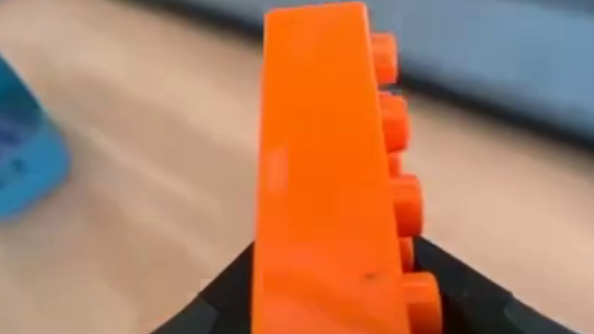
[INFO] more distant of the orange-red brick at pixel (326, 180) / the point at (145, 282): the point at (145, 282)
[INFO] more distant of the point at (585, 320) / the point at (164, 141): the point at (164, 141)
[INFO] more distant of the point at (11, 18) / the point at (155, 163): the point at (11, 18)
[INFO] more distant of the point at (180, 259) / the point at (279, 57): the point at (180, 259)
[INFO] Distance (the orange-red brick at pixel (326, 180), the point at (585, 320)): 0.285 m
